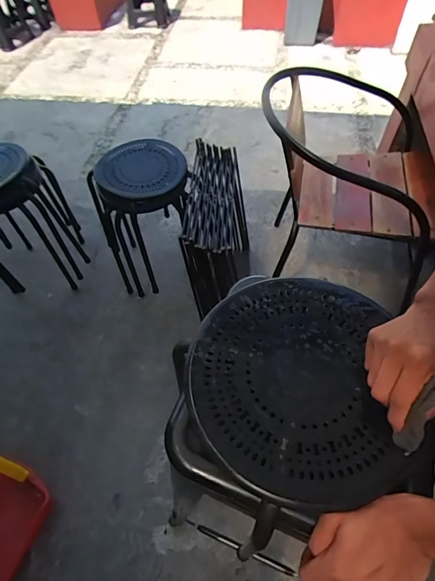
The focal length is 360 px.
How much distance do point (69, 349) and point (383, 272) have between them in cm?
128.5

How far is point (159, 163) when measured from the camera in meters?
1.132

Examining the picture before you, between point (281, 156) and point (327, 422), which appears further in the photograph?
point (281, 156)

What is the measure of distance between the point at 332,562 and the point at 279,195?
1560 millimetres

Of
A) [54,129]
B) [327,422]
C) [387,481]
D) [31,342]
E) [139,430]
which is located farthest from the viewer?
[54,129]

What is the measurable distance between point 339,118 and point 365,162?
1.439 meters

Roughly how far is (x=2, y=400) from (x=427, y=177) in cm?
151.5

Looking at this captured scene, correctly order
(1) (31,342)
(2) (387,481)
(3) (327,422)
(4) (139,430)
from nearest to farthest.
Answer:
(2) (387,481) < (3) (327,422) < (4) (139,430) < (1) (31,342)

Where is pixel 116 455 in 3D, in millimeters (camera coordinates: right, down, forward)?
(-308, 501, 1096)

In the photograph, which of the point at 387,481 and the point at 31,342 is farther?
the point at 31,342

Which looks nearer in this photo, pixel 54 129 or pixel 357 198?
pixel 357 198

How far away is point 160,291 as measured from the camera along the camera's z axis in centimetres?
144.1

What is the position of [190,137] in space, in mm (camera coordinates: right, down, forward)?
(-183, -1016, 2409)

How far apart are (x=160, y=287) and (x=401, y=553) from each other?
1.210 m

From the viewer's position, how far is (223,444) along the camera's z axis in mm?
391

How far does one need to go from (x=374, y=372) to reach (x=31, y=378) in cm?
120.5

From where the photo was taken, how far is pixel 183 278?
4.879 ft

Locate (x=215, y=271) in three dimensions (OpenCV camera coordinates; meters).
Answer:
(-0.008, -0.078, 1.490)

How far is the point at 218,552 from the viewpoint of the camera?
965 mm

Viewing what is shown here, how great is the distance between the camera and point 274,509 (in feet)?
1.195

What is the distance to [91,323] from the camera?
4.519 feet

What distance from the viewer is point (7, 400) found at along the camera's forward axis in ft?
3.896

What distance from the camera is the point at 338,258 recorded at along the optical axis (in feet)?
5.105
